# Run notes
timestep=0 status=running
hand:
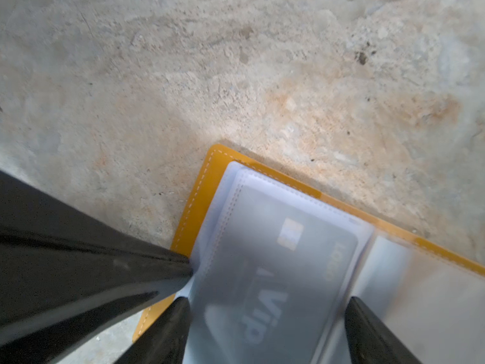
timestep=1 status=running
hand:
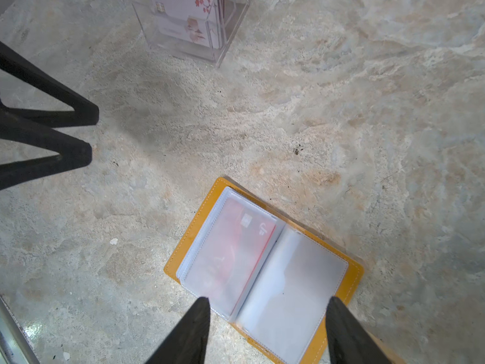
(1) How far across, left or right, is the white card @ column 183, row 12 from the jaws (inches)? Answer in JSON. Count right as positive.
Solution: {"right_in": -3.4}
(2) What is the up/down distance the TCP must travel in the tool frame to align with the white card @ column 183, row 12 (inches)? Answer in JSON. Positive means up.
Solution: {"up_in": 5.6}
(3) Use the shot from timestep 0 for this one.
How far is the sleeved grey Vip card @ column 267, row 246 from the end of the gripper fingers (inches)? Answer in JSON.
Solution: {"estimate_in": 1.0}
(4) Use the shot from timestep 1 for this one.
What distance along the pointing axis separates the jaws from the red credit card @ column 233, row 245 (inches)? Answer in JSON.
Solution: {"estimate_in": 3.8}
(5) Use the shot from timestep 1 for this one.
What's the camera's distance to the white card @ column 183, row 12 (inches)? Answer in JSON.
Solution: {"estimate_in": 9.7}
